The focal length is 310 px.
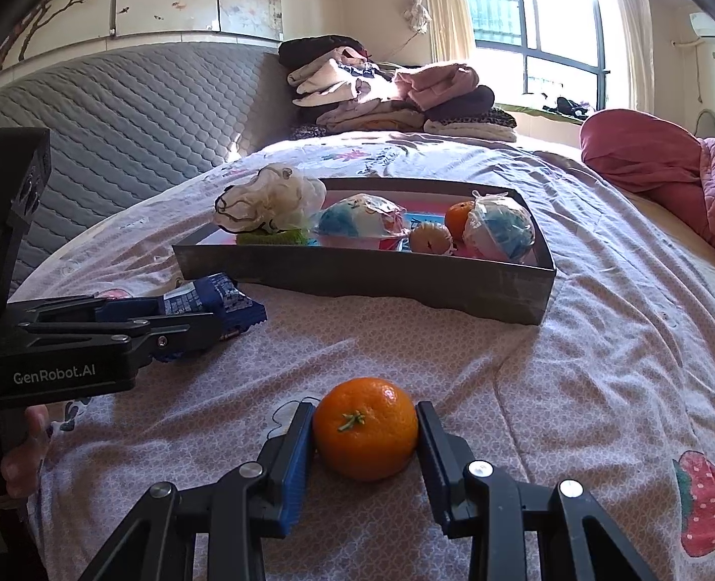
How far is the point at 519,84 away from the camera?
2.391 metres

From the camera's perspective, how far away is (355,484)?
3.89 inches

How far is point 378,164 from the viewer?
560 mm

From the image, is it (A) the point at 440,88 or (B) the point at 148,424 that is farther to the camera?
(A) the point at 440,88

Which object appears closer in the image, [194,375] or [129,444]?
[129,444]

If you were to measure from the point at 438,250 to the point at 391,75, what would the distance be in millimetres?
1792

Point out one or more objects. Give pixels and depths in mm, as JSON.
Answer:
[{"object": "loose tangerine", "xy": [365, 427], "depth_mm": 91}]

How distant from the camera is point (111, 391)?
0.270 ft

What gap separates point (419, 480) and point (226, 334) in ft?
0.417

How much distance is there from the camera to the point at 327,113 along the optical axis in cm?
125.9

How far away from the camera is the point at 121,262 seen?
334 millimetres

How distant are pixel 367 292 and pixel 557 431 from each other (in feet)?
0.449

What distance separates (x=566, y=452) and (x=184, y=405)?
183 mm

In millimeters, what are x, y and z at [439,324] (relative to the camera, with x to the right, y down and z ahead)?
(46, 19, 171)

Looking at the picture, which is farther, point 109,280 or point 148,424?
point 109,280

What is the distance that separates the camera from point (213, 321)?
0.152 meters

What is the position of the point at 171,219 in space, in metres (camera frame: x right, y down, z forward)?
(-0.314, -0.130, 0.450)

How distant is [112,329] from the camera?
98mm
